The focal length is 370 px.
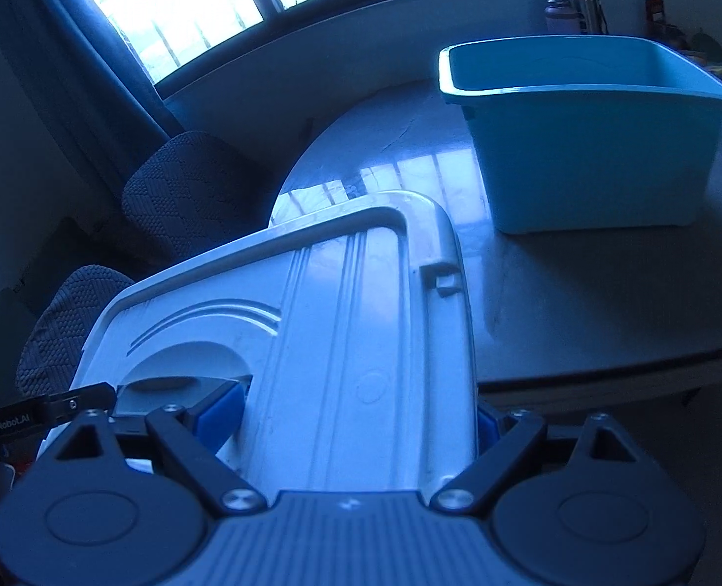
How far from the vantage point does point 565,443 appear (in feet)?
0.25

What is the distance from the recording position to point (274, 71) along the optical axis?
85.4 centimetres

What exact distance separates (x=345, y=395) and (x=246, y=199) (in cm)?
97.3

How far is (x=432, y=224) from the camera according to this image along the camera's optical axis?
0.467ft

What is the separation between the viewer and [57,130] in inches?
30.08

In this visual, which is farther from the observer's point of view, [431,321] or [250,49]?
[250,49]

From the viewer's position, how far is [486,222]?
0.41 m

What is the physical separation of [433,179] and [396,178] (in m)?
0.06

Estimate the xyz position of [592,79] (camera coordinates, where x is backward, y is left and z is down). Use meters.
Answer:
(-0.339, -0.296, -0.274)

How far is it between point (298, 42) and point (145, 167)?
51.3cm

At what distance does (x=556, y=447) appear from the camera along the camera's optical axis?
0.08m

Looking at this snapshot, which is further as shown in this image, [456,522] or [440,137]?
[440,137]

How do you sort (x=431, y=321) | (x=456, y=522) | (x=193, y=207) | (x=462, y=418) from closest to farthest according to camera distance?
(x=456, y=522), (x=462, y=418), (x=431, y=321), (x=193, y=207)

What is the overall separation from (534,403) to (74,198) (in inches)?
60.91

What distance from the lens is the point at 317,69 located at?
0.84 metres

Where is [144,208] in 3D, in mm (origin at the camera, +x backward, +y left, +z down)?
(-759, 521, -210)

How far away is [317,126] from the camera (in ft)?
3.21
